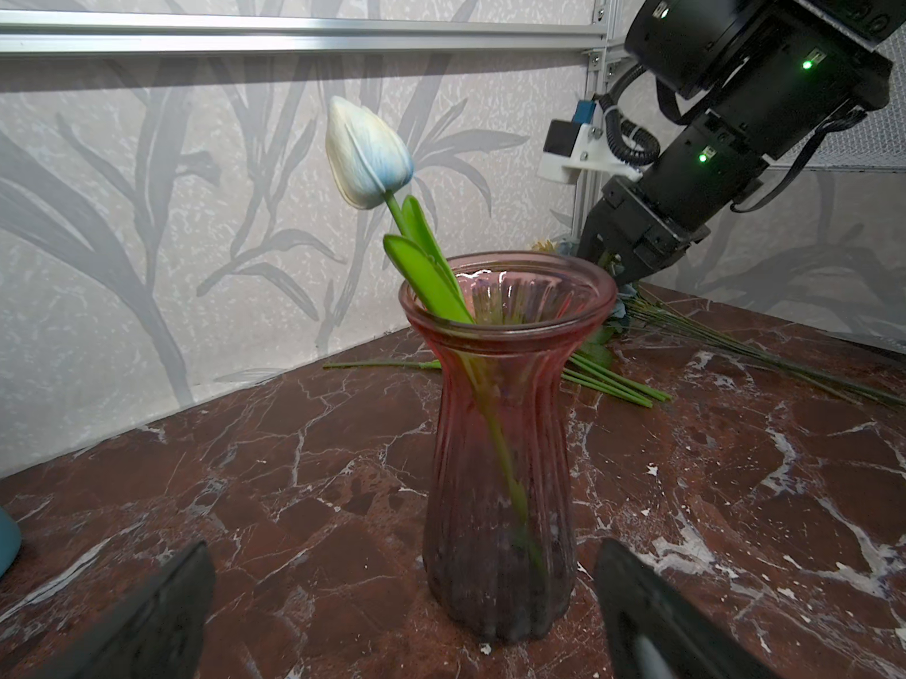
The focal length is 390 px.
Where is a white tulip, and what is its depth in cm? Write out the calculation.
Pixel: (365, 148)
Endpoints: (331, 166), (391, 128)
Size in pixels = sqrt((391 - 331)^2 + (166 - 128)^2) = 71 px
Actual size: about 3.0 cm
Depth = focal length * actual size / size in pixels = 390 * 3.0 / 71 = 16.5 cm
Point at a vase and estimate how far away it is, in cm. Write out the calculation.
Pixel: (499, 556)
Endpoints: (459, 623), (513, 252)
Size in pixels = sqrt((513 - 459)^2 + (623 - 252)^2) = 375 px
Actual size: about 22.0 cm
Depth = focal length * actual size / size in pixels = 390 * 22.0 / 375 = 22.9 cm
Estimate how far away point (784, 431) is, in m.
0.380
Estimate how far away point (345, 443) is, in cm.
42.5
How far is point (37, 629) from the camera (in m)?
0.286
